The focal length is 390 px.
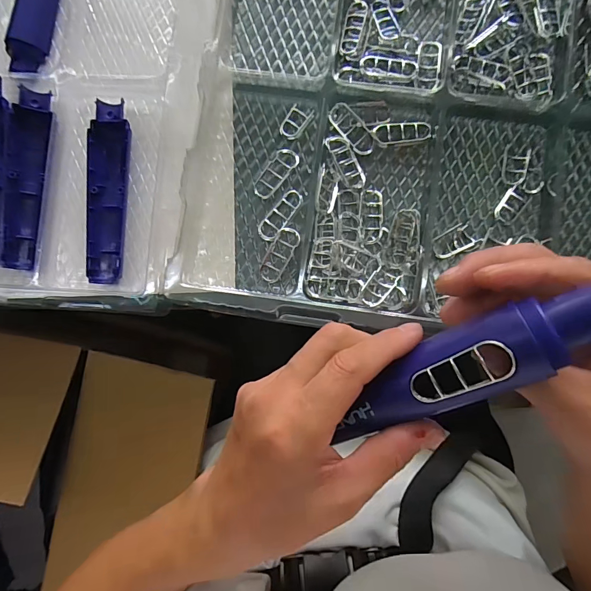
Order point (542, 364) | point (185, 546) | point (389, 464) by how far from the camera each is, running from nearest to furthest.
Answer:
point (542, 364), point (389, 464), point (185, 546)

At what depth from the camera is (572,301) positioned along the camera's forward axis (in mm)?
167

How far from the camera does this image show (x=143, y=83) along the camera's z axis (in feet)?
1.23

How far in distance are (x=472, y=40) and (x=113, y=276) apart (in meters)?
0.40

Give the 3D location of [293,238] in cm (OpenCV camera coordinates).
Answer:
(-0.2, -5.3, 36.0)

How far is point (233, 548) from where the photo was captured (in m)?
0.20

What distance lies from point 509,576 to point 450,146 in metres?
0.35

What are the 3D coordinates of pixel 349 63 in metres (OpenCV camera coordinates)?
(0.052, -0.221, 0.367)

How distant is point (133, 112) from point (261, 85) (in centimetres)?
12.7

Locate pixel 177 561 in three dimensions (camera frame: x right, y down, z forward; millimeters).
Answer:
(-71, 159, 230)

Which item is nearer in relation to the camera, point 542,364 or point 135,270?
point 542,364

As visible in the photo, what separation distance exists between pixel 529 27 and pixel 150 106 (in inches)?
14.33

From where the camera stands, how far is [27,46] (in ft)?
1.25

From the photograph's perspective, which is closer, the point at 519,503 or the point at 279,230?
the point at 279,230

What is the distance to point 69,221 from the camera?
373 mm

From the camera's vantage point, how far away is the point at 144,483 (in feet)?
1.58

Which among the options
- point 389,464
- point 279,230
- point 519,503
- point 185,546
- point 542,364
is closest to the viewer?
point 542,364

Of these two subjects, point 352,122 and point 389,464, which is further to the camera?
point 352,122

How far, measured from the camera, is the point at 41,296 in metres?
0.34

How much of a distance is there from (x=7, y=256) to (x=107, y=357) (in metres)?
0.18

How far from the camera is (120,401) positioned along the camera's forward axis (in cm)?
48.6

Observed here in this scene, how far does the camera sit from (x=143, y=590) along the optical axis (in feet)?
0.81

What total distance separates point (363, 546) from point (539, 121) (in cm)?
39.3
